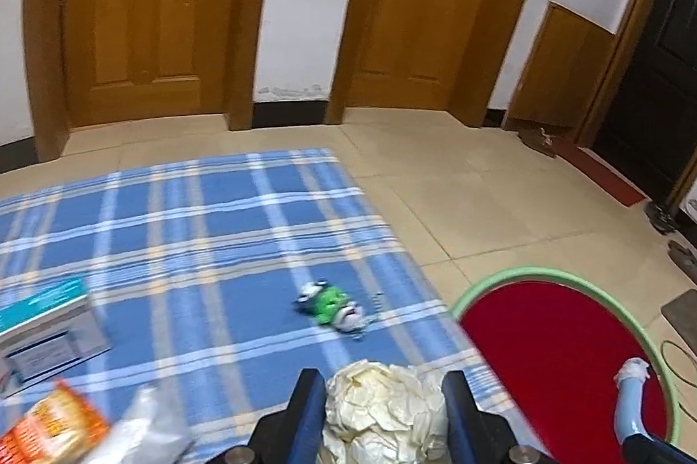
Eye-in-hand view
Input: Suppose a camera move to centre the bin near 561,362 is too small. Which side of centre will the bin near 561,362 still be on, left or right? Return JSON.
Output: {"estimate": "right"}
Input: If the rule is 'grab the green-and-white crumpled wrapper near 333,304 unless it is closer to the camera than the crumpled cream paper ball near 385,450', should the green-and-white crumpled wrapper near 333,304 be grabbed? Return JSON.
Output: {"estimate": "yes"}
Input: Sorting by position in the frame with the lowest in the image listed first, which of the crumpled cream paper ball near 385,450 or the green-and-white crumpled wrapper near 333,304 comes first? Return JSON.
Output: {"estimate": "the crumpled cream paper ball"}
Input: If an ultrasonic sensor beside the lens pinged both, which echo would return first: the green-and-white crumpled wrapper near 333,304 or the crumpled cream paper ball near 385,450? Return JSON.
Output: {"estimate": "the crumpled cream paper ball"}
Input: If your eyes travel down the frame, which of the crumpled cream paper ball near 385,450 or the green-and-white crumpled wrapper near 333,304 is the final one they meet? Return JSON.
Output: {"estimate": "the crumpled cream paper ball"}
